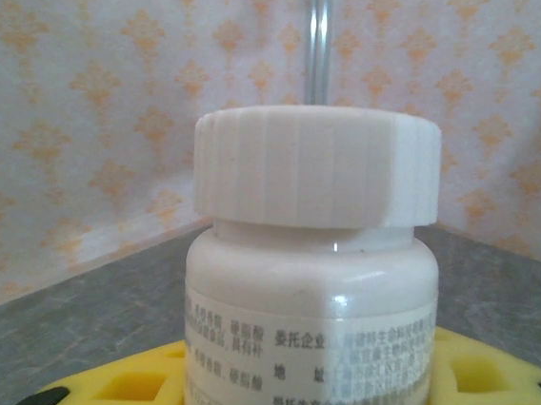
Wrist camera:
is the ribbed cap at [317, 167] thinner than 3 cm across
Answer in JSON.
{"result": true}
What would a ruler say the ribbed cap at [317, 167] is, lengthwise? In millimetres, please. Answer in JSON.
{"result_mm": 39}
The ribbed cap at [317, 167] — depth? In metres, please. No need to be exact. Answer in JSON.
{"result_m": 0.05}
